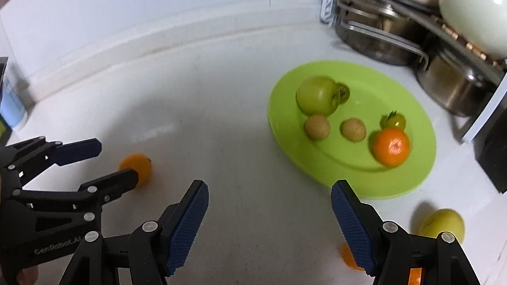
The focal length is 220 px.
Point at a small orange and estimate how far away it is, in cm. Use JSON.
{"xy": [137, 161], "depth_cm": 18.4}
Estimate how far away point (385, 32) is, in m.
0.307
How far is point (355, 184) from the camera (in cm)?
19.0
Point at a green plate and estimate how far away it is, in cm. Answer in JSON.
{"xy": [334, 158], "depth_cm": 21.9}
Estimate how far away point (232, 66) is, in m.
0.335
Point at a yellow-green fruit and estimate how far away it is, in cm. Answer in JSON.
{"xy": [444, 219], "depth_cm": 13.2}
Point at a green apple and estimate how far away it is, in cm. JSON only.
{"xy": [318, 96], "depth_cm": 23.0}
